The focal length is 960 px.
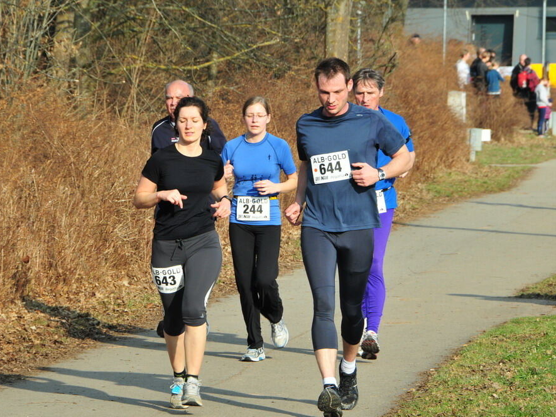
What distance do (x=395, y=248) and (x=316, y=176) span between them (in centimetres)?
701

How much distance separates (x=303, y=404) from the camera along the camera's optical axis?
5.89 m

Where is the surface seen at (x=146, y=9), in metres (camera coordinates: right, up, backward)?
(-2.31, 3.49, -16.79)

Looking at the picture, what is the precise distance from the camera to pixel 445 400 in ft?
18.7

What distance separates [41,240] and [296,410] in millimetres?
4068

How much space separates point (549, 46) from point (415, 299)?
45628 millimetres

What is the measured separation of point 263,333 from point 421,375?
1853mm

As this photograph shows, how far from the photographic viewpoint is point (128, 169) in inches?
416

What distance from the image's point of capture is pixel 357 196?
545cm

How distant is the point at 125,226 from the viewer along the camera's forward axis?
401 inches

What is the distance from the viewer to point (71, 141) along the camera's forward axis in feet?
33.9

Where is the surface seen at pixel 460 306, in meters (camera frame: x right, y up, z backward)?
(1.68, -0.90, -8.89)

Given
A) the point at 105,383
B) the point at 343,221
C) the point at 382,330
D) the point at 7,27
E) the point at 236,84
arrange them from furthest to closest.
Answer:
the point at 236,84
the point at 7,27
the point at 382,330
the point at 105,383
the point at 343,221

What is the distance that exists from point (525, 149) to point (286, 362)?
1990 cm

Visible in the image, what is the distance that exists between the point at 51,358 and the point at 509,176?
14.3m

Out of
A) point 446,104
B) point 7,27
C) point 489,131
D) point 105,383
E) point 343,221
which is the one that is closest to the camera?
point 343,221

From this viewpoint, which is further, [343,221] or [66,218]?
[66,218]

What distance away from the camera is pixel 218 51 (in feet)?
54.5

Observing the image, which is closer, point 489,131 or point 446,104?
point 446,104

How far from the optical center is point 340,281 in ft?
18.5

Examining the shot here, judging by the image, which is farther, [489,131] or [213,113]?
[489,131]

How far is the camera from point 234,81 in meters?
16.7

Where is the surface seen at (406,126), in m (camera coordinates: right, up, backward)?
(0.95, 0.61, -7.11)
